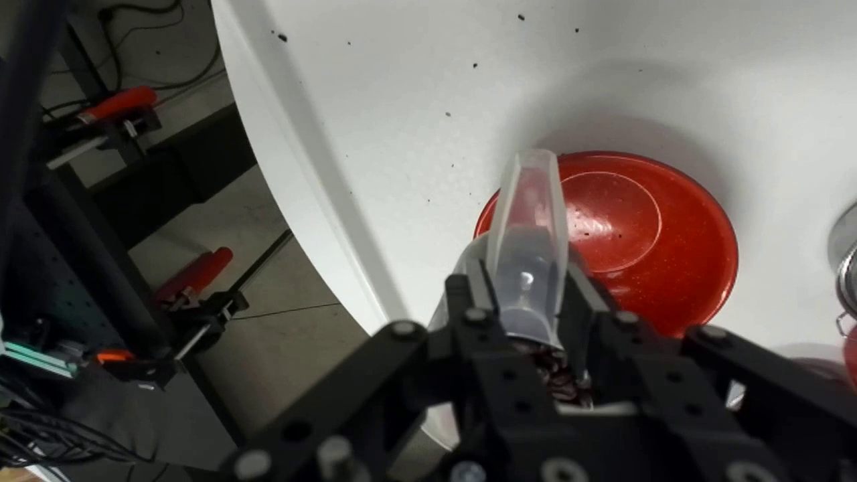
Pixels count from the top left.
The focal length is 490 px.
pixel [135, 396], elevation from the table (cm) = 9.4
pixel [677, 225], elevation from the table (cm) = 2.0
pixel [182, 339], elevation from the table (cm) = 8.5
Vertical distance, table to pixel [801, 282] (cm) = 0.0
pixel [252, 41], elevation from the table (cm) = 1.8
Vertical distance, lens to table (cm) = 33.4
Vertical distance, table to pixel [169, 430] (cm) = 9.4
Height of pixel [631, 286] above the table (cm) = 1.7
